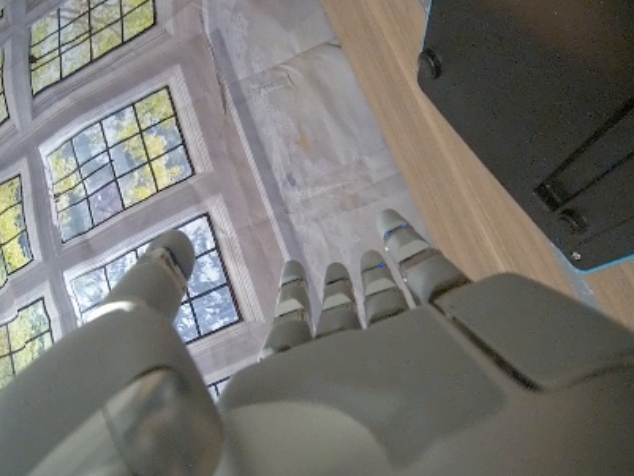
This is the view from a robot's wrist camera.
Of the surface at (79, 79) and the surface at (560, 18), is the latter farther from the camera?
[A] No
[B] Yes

[A] No

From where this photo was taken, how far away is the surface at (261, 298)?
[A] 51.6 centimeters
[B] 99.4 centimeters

[A] 51.6 centimeters

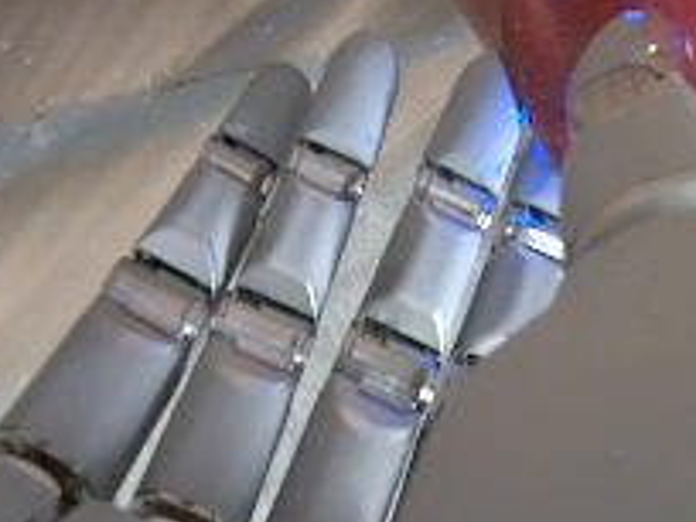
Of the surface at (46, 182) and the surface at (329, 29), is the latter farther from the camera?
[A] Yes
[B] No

[A] Yes

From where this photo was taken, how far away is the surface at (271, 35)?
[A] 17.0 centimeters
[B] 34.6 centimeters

[A] 17.0 centimeters

